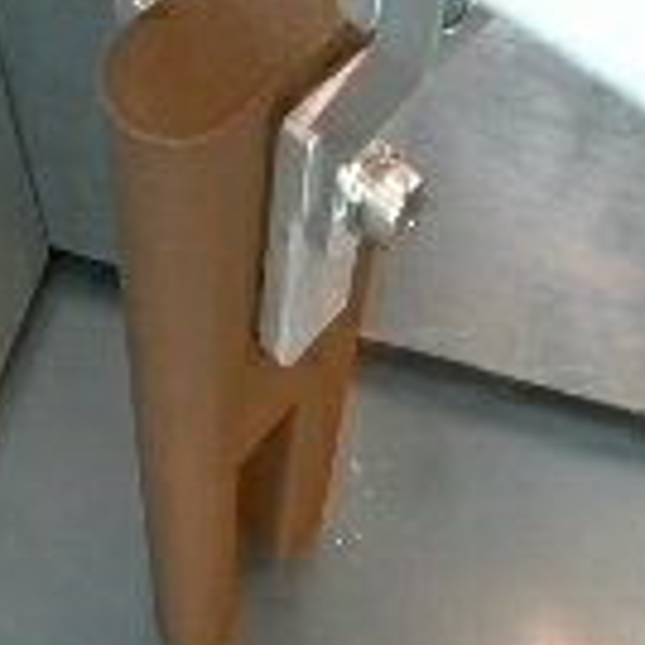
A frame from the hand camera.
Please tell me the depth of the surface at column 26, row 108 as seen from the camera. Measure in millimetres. I'd say 279 millimetres.
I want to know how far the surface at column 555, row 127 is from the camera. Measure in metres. Approximately 0.268 metres.
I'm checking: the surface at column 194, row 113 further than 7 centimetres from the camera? Yes
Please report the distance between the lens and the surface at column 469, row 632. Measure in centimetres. 23.6 centimetres.
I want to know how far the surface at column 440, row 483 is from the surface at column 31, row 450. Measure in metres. Roughly 0.140 metres.
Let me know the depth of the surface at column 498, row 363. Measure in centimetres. About 27.2 centimetres.
